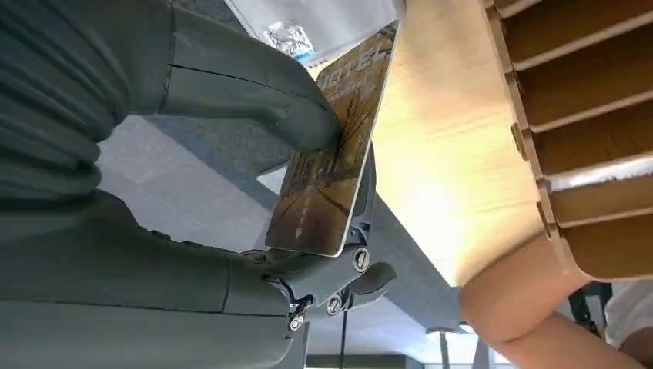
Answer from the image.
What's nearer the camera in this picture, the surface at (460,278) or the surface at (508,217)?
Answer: The surface at (508,217).
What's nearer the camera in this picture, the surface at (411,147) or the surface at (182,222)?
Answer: The surface at (411,147).
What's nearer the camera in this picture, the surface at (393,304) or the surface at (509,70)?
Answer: The surface at (509,70).
